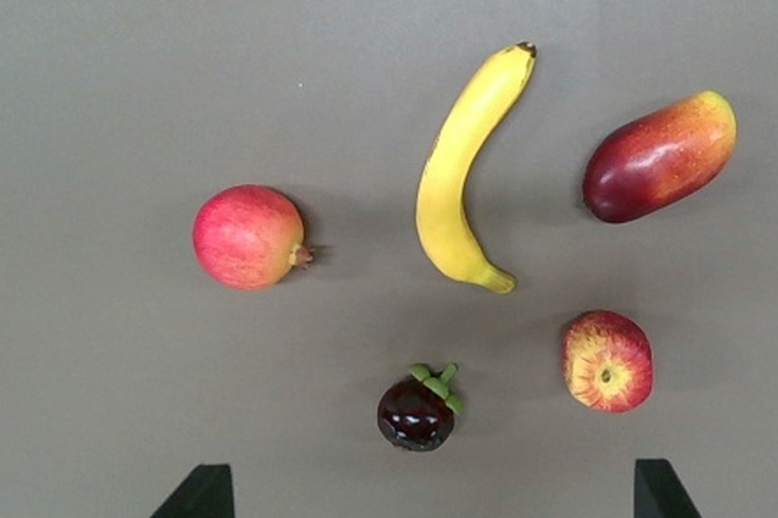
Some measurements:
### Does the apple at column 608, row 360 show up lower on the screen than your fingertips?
no

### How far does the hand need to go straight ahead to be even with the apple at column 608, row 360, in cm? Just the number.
32.7

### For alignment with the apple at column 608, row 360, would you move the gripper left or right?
right

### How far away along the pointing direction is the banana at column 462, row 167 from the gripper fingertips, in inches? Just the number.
13.2

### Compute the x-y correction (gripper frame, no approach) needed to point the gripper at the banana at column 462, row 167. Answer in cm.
0.4 left, 7.1 up

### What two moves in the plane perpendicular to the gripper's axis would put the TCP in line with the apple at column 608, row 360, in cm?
10.2 right, 6.9 down

